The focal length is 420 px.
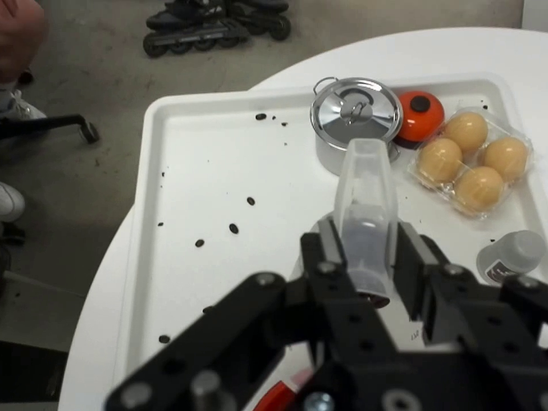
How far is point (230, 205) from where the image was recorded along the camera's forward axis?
496 mm

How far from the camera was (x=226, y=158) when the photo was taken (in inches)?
20.62

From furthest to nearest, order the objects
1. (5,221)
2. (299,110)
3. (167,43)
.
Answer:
1. (167,43)
2. (5,221)
3. (299,110)

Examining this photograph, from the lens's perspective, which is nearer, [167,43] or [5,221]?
[5,221]

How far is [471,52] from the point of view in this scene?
1.843 ft

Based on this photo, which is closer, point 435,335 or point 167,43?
point 435,335

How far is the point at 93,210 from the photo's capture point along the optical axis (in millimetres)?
1378

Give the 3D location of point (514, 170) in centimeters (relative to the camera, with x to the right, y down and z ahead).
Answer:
(23.9, -3.5, 41.1)

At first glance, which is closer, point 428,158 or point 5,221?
point 428,158

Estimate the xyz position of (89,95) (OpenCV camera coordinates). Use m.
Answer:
(-0.696, -0.417, 1.603)

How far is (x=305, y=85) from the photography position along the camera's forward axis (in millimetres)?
558

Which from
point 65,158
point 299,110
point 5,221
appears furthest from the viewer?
point 65,158

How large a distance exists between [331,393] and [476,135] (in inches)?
16.13

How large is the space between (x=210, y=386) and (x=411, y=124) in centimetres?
44.9

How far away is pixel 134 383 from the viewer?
0.084 meters

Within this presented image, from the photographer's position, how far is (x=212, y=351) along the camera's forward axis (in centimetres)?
9.2

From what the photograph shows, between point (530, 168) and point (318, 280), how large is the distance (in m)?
0.406

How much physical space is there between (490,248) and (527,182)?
93mm

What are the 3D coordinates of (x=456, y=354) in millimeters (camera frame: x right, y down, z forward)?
(43, 35, 98)

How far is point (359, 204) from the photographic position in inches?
6.85

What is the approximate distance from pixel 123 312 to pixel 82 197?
109.0cm

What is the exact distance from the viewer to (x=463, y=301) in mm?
106

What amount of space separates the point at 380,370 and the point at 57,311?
1.371 m
